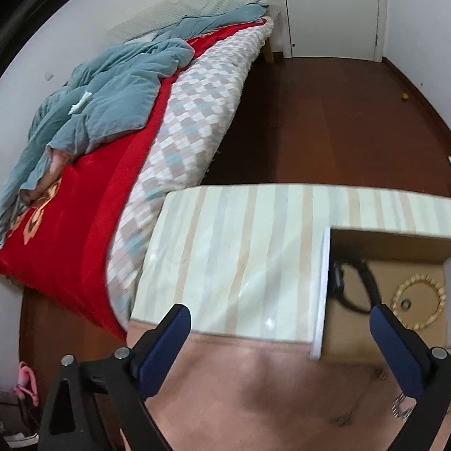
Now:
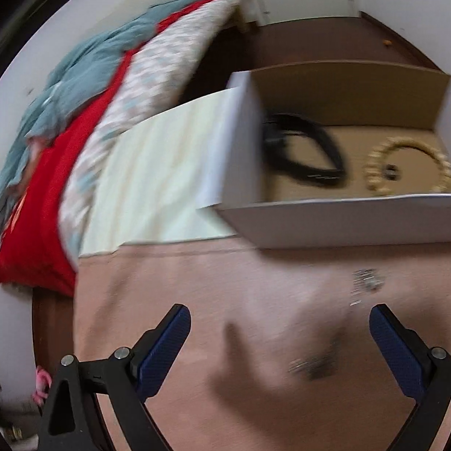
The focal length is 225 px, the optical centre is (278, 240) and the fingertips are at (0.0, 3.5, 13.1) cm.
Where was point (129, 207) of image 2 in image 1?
[193, 295]
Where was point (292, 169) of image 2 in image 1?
[343, 301]
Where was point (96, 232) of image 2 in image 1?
[152, 302]
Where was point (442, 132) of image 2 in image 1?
[447, 270]
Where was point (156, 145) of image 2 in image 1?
[215, 231]
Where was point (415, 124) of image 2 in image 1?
[431, 260]
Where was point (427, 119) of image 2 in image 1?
[439, 260]
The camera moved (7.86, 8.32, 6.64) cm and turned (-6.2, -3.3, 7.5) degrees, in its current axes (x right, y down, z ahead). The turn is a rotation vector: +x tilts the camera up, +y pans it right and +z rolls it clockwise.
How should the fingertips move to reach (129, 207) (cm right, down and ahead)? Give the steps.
Same point in image 1: (193, 295)
Lens distortion: too large to triangulate
Estimated depth ≈ 20.1 cm
Right of the camera ≈ -16.0 cm
Down from the camera ≈ -3.5 cm
From the fingertips = (right, down, depth) - fingertips = (-16.0, -3.5, 20.1) - (0.0, 3.5, 13.1) = (-16.0, -7.0, 7.0) cm
Between the fingers? no
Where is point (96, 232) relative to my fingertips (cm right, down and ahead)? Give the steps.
Same point in image 1: (152, 302)
Lens distortion: too large to triangulate
Estimated depth ≈ 20.5 cm
Right of the camera ≈ -22.1 cm
Down from the camera ≈ -1.0 cm
From the fingertips = (right, down, depth) - fingertips = (-22.1, -1.0, 20.5) - (0.0, 3.5, 13.1) = (-22.1, -4.5, 7.4) cm
Between the fingers? no
